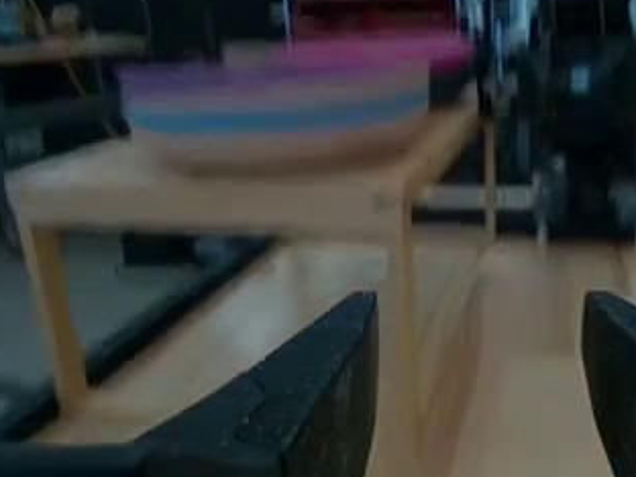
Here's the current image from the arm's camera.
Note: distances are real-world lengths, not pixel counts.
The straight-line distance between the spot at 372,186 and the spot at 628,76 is 328 mm.
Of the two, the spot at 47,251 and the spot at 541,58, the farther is the spot at 541,58.
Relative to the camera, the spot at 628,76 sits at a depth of 539 mm.
